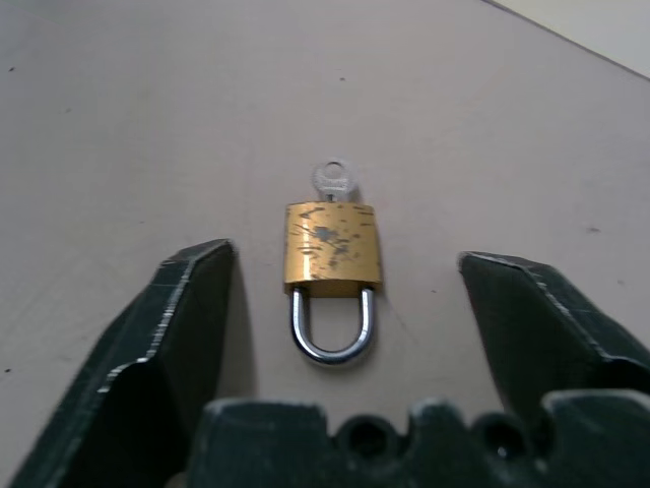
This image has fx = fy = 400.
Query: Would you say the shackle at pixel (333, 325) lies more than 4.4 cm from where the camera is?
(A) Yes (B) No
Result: A
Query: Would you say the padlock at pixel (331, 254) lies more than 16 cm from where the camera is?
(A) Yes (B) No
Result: B
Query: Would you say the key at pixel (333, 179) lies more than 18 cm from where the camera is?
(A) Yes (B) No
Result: B
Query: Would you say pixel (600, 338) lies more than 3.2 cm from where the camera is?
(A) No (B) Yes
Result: B
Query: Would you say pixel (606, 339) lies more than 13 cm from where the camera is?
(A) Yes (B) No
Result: B
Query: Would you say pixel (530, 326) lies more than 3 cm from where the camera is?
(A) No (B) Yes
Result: B
